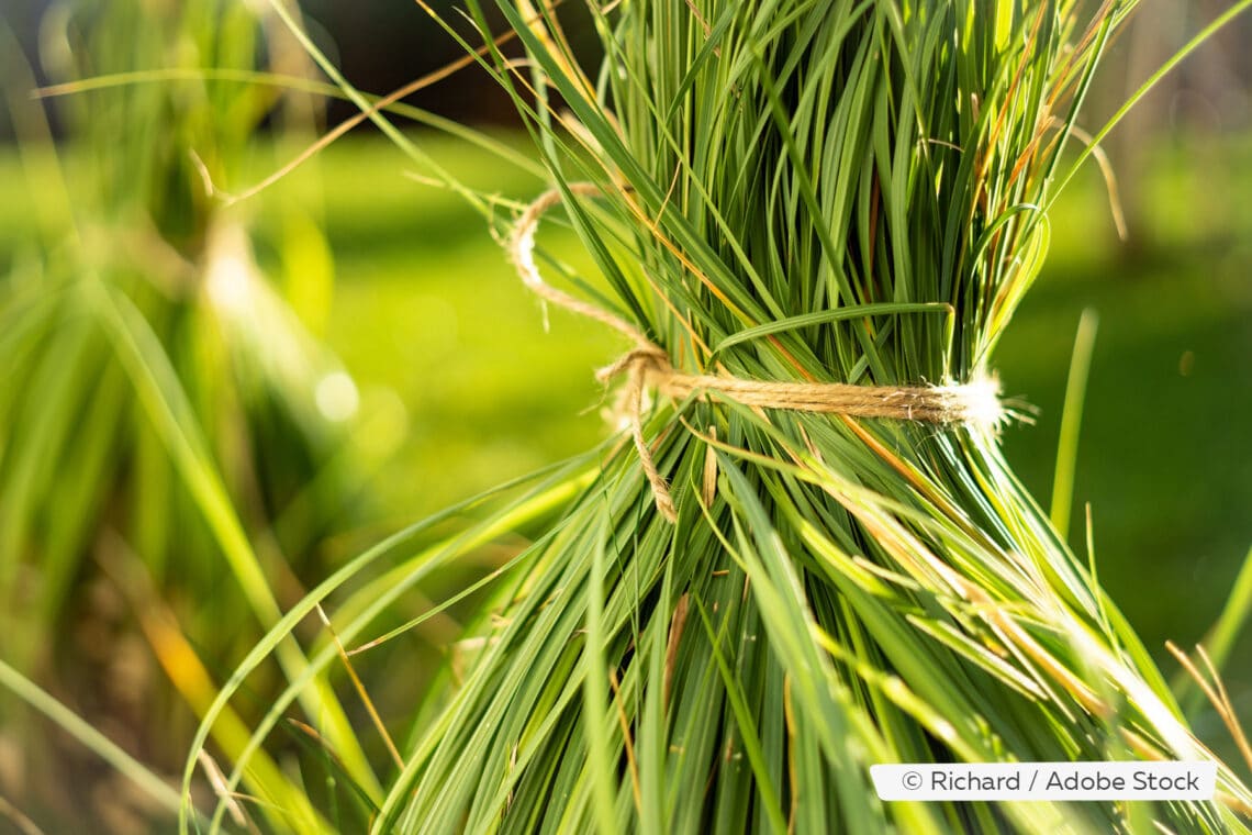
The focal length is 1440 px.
(1) depth from camera for the jute twine at 741,389
[cm] Tell me briefly.
Solution: Maybe 39.5 centimetres.
(2) The surface at 762,414 is how far from the camera, in cm? Tell me briefly.
Solution: 39.8 centimetres or so.
(3) So how far away from us is the surface at 924,124 in this picture, in cm? Answer in a sentence.
Solution: It's 37.6 centimetres away.
(4) Would you say the surface at 674,169 lies more than 97 centimetres from where the camera is?
Solution: no
(5) How far is the surface at 924,124 from the jute twine at 741,389, in cm? Answer in a sentence.
Solution: That's roughly 8.5 centimetres.
